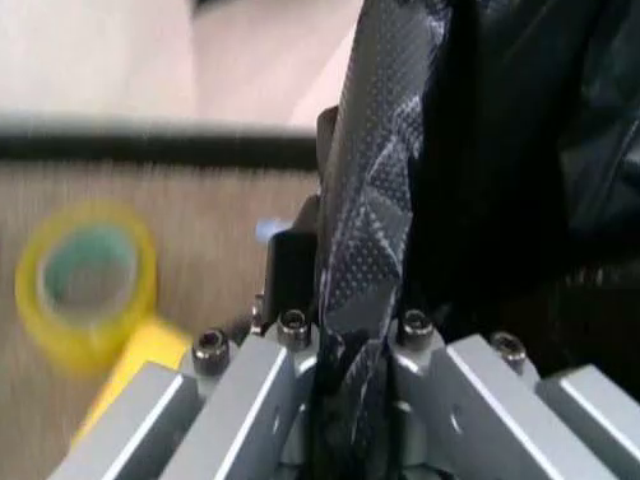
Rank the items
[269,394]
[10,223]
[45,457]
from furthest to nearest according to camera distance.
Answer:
[10,223], [45,457], [269,394]

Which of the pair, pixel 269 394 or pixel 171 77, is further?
pixel 171 77

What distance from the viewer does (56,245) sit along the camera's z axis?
1.280ft

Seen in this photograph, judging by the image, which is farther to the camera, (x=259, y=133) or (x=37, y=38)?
(x=259, y=133)

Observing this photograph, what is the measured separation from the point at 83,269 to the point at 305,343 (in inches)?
15.96

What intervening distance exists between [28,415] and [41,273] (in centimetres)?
9.6

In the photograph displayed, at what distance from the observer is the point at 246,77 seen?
0.465 metres

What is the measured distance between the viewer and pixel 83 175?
0.470 meters

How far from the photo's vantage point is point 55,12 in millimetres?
366

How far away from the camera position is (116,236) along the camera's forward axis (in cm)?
41.6

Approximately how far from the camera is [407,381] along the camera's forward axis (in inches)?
3.68

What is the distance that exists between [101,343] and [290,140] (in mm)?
284

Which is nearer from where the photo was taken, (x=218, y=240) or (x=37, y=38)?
(x=37, y=38)

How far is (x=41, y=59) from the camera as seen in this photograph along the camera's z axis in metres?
0.392

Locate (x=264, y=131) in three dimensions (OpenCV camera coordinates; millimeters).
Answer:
(-70, -103, 516)

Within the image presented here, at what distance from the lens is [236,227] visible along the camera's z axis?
1.633ft

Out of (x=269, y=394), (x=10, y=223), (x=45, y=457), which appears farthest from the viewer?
(x=10, y=223)

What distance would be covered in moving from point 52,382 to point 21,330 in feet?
0.180

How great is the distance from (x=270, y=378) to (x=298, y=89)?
43.6 centimetres

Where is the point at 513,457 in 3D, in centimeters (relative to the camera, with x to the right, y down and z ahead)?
(3.1, 2.6, 6.8)

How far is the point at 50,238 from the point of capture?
0.387 meters

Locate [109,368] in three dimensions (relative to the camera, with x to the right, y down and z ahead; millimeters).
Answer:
(-199, 91, 379)

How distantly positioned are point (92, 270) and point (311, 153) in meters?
0.282
